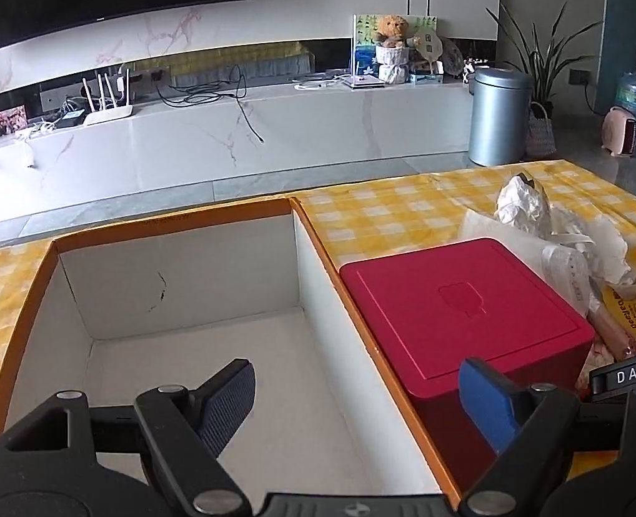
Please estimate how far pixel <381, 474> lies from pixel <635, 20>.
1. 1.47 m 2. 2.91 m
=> 2. 2.91 m
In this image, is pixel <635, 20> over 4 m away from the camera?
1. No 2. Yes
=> 1. No
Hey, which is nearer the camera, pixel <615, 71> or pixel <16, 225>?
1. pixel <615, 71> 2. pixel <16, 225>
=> 2. pixel <16, 225>
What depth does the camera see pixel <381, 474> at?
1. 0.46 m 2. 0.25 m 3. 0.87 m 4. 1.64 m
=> 2. 0.25 m
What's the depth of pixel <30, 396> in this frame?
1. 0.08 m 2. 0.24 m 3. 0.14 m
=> 2. 0.24 m
